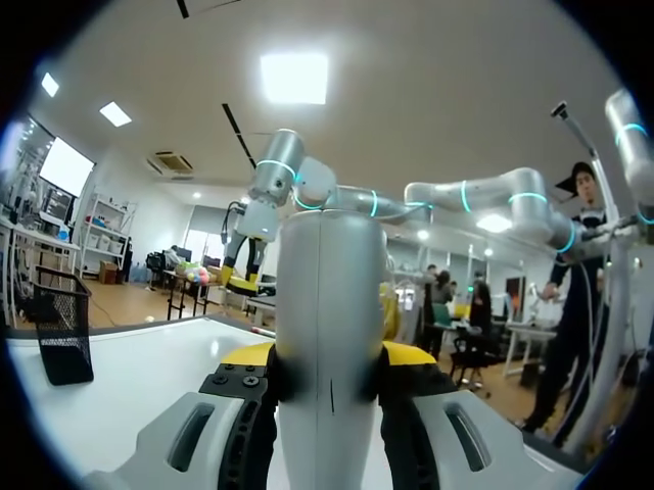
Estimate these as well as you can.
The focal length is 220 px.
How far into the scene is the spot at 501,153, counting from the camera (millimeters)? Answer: around 1764 mm
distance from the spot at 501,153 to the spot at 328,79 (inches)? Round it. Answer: around 82 in
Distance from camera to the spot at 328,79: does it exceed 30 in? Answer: yes
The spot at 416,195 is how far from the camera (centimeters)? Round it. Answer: around 66 cm
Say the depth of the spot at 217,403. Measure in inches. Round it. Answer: around 2 in
